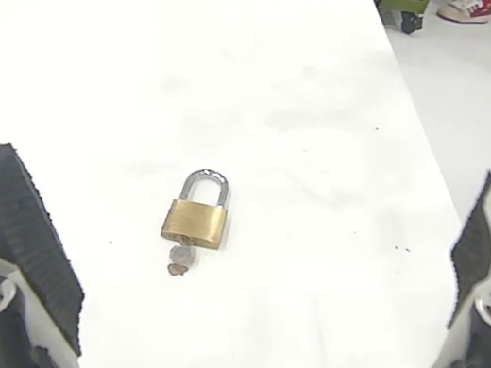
Measured across, the brass padlock at 190,222 comes to 4 cm.
